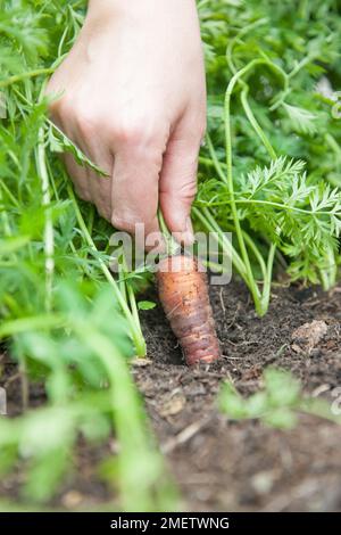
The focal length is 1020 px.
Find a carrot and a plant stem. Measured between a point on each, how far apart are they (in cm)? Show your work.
Carrot: at (188, 307), depth ≈ 55.0 cm
Plant stem: at (113, 282), depth ≈ 51.7 cm
Difference across the image ≈ 4.1 cm
Depth difference = 55.0 - 51.7 = 3.3 cm
Total distance = √(difference across the image² + depth difference²) = √(4.1² + 3.3²) = 5.3 cm
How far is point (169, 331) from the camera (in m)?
0.575
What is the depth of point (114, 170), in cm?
51.7
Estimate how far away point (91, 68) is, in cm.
51.5
